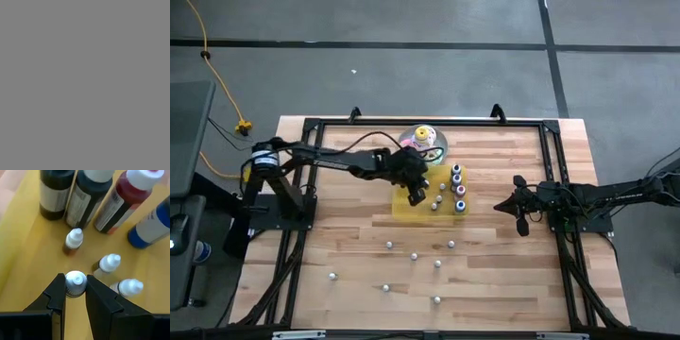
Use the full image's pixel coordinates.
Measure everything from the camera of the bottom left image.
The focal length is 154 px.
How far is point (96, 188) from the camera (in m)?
0.136
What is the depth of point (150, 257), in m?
0.213
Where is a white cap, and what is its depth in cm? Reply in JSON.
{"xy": [76, 278], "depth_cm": 9.7}
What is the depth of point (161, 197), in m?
0.256
